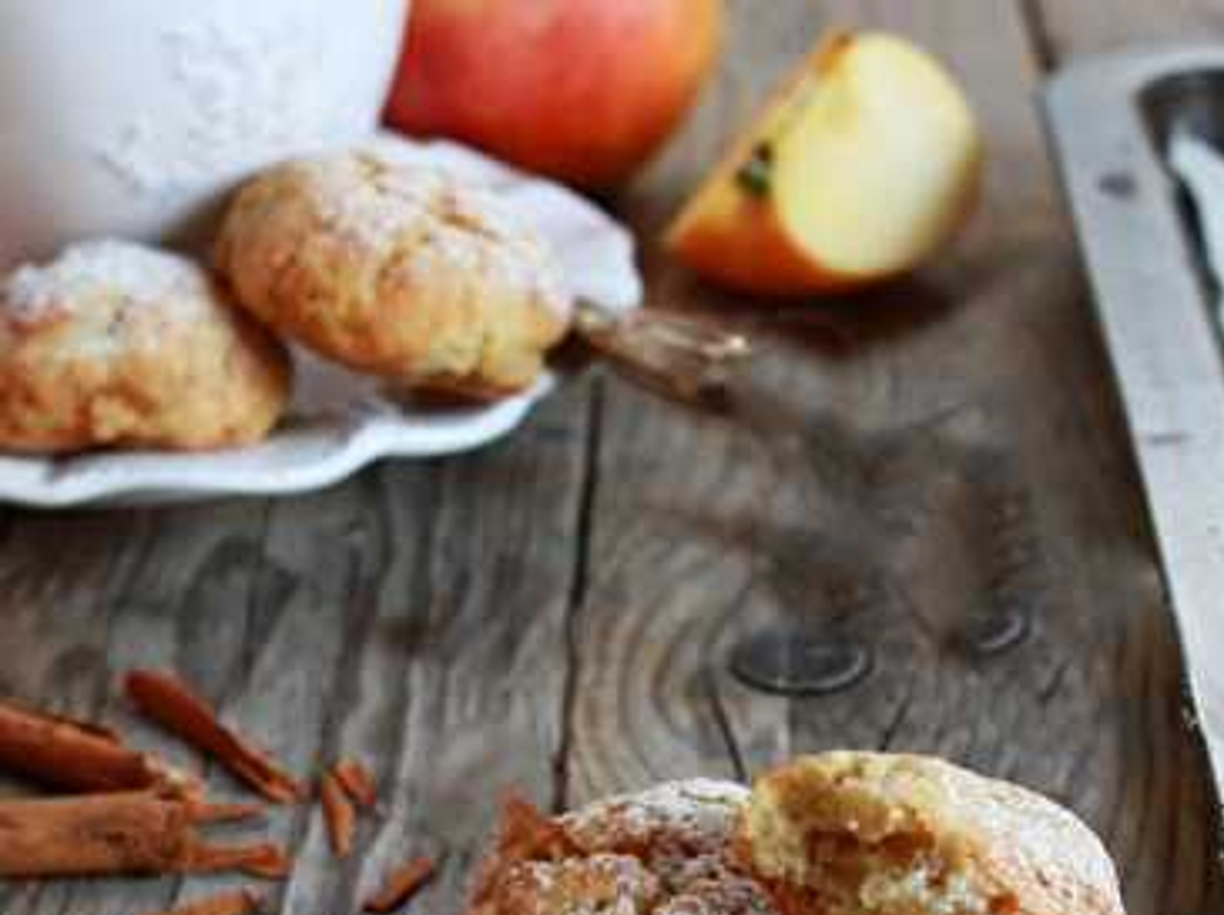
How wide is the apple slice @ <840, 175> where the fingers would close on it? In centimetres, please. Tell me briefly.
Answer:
Just about 4.5cm.
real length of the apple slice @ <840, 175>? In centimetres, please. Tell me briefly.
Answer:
I make the apple slice @ <840, 175> about 6.4cm.
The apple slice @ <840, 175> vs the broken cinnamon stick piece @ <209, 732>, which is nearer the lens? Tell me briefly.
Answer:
The broken cinnamon stick piece sits closer.
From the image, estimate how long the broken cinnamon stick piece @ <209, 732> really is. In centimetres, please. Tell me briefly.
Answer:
Maybe 3.4cm.
